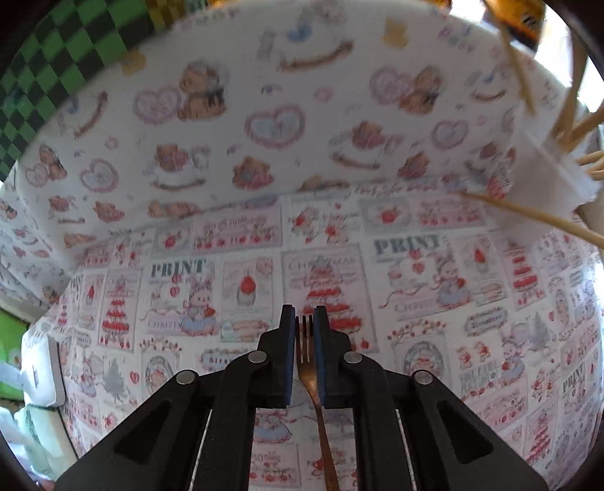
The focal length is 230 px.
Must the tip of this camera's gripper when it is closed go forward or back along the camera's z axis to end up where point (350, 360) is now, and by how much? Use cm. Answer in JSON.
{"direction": "back", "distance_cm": 5.5}

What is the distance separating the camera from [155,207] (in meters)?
0.16

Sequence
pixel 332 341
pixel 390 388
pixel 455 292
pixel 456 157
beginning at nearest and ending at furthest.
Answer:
pixel 390 388
pixel 332 341
pixel 455 292
pixel 456 157

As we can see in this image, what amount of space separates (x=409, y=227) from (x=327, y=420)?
0.14 metres

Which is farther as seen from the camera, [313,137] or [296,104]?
[313,137]

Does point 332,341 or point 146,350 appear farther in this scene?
point 146,350

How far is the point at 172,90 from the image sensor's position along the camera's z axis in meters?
0.09

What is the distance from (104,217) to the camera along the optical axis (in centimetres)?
15.1

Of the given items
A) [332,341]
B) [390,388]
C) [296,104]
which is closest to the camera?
[390,388]

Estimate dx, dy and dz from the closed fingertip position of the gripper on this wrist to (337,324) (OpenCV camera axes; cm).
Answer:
(2.2, 0.9, 0.3)

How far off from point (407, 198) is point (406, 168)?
2.6 centimetres

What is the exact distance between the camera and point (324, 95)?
0.11 meters

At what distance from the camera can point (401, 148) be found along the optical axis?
0.15m

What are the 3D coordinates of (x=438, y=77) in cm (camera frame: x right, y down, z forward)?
(8.5, -10.7, 9.3)

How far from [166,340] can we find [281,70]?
0.599ft

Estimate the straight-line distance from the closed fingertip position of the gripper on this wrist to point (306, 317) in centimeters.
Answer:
0.9

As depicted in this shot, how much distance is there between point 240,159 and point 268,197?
1.76 inches

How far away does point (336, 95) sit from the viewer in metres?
0.11

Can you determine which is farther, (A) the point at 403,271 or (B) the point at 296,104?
(A) the point at 403,271

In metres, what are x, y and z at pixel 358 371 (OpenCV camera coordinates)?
(0.020, 0.040, 0.070)

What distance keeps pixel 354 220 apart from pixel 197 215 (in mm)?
128

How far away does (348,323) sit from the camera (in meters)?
0.13

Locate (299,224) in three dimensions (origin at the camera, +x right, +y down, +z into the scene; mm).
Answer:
(0, -20, 168)

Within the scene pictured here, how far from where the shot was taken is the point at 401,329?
12.7 centimetres

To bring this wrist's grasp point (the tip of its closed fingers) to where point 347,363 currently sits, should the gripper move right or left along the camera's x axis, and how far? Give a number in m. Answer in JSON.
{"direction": "right", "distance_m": 0.017}

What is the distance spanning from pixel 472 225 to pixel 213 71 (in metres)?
0.21

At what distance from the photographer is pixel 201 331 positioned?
0.14 metres
